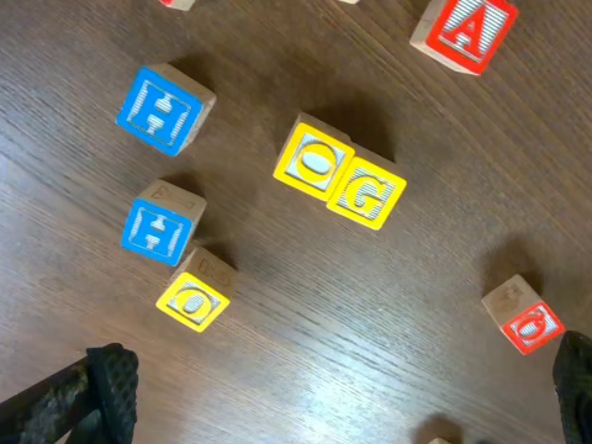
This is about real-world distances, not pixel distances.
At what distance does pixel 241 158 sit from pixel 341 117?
5.9 cm

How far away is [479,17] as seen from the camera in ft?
0.534

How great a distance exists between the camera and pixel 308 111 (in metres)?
0.214

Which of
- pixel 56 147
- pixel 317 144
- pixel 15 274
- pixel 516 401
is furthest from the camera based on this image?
pixel 516 401

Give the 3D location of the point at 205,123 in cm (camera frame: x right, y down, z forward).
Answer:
(-4.8, -5.2, 21.9)

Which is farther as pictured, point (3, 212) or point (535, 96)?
point (3, 212)

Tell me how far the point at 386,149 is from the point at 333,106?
38mm

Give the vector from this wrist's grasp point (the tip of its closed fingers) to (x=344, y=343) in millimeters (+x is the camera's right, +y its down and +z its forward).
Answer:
(26, 50, 178)

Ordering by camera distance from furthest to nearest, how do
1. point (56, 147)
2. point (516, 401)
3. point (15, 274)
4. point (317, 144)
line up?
point (516, 401) > point (15, 274) > point (56, 147) > point (317, 144)

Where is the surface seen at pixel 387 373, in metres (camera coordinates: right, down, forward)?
(0.066, 0.109, 0.283)

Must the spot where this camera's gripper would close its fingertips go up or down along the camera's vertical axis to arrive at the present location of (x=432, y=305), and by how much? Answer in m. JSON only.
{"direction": "down", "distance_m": 0.021}

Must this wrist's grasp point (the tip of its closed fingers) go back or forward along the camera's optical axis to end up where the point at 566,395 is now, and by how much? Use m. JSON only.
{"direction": "back", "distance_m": 0.018}

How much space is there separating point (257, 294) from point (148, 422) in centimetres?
14.3

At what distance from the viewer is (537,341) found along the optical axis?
23.0 centimetres

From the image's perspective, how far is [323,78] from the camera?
0.206m

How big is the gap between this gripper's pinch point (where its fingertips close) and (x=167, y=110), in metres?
0.140

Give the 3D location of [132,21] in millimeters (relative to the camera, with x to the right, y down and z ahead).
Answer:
(-79, -97, 201)

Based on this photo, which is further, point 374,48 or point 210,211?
point 210,211

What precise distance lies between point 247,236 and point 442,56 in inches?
5.66

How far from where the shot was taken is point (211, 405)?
0.984ft

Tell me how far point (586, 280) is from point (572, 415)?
0.219 metres

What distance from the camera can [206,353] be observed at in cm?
28.1

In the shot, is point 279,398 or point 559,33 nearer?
point 559,33

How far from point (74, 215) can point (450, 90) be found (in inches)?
8.78

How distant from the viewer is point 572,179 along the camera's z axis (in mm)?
221

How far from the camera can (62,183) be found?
0.773ft

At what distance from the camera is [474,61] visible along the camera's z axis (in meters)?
0.170
